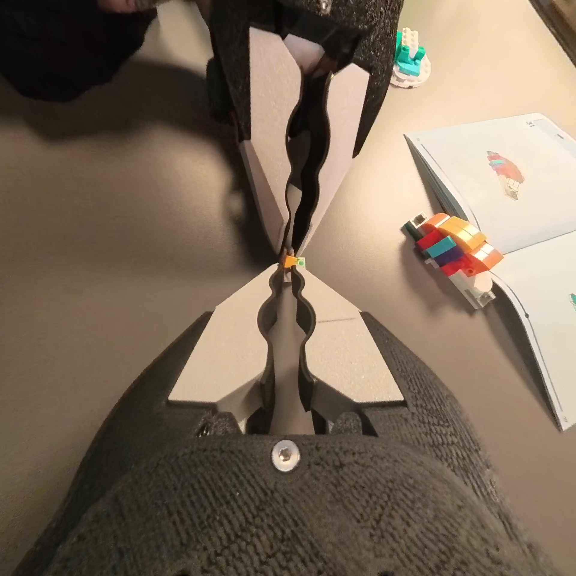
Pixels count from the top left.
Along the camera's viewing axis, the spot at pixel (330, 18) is 4.2 in out.
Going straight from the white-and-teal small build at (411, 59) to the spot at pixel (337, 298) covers 10.5 in.
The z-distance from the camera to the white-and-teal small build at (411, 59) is 8.9 in.
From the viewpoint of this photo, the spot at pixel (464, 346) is 6.6 in away.
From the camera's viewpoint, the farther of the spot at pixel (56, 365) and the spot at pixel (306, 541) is the spot at pixel (56, 365).
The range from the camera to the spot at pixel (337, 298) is 4.1 in.
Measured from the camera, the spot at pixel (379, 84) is 5.1 in away.
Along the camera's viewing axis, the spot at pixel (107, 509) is 1.7 in out.
